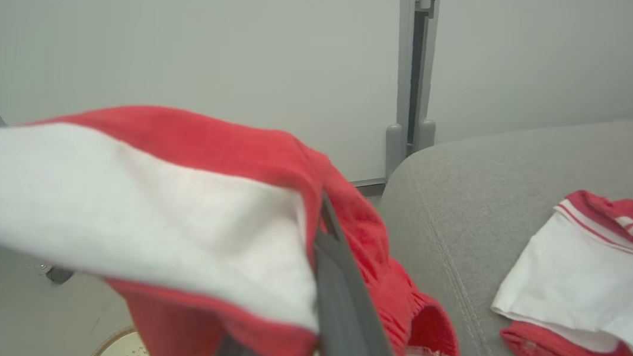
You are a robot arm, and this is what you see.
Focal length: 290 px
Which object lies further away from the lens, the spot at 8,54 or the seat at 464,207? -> spot at 8,54
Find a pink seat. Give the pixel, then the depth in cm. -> Not found
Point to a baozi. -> Not visible
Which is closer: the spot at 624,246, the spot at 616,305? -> spot at 616,305
